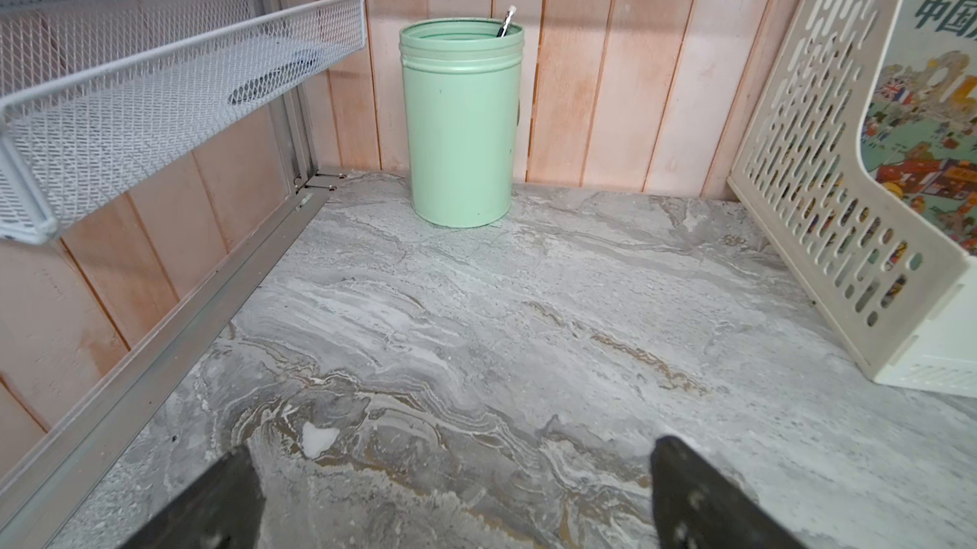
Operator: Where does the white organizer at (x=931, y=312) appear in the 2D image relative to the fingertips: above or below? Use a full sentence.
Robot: In the 2D image, the white organizer at (x=931, y=312) is above the fingertips.
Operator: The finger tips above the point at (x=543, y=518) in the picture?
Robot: Yes.
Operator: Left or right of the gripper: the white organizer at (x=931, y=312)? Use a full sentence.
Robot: With respect to the fingers, the white organizer at (x=931, y=312) is located on the right.
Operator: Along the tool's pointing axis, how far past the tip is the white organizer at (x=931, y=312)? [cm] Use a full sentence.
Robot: The forward offset of the white organizer at (x=931, y=312) from the gripper's fingertips along the approach axis is 11.2 cm.
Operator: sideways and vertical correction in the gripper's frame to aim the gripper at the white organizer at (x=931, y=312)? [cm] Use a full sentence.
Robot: To line the gripper up with the white organizer at (x=931, y=312) in its own frame, it should move 25.8 cm right and 4.8 cm down.
